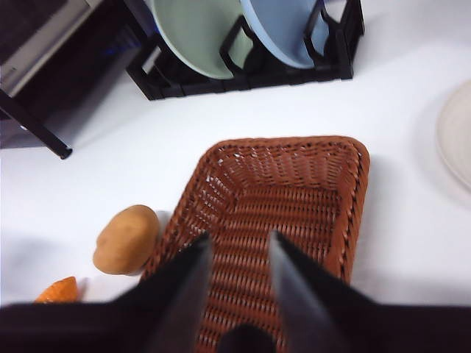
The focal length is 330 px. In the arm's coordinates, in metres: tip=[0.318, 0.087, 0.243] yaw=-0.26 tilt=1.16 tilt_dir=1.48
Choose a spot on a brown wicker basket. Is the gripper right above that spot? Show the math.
Brown wicker basket: pixel (299, 187)
Going straight down, the gripper lands: below the image
Error right in the image ≈ 0.000 m
Error up in the image ≈ 0.204 m
Image right, in the arm's axes = (cos(yaw), sin(yaw)) = (cos(-0.26), sin(-0.26)) = (0.966, -0.257)
Image up, in the arm's axes = (-sin(yaw), cos(yaw)) = (0.257, 0.966)
Move = error right · image right + error up · image up = 0.000 · (0.966, -0.257) + 0.204 · (0.257, 0.966) = (0.052, 0.197) m
New position = tip + move = (0.318, 0.087) + (0.052, 0.197) = (0.370, 0.284) m
Distance to move = √(0.052² + 0.197²) = 0.204 m
Lined up (within 0.02 m)? 0.204 ≥ 0.02, so no
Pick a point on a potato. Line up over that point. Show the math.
Potato: pixel (126, 240)
Going straight down, the gripper lands: below the image
Error right in the image ≈ -0.204 m
Error up in the image ≈ 0.149 m
Image right, in the arm's axes = (cos(yaw), sin(yaw)) = (cos(-0.26), sin(-0.26)) = (0.966, -0.257)
Image up, in the arm's axes = (-sin(yaw), cos(yaw)) = (0.257, 0.966)
Move = error right · image right + error up · image up = -0.204 · (0.966, -0.257) + 0.149 · (0.257, 0.966) = (-0.159, 0.196) m
New position = tip + move = (0.318, 0.087) + (-0.159, 0.196) = (0.159, 0.283) m
Distance to move = √((-0.159)² + 0.196²) = 0.252 m
Lined up already (within 0.02 m)? 0.252 ≥ 0.02, so no
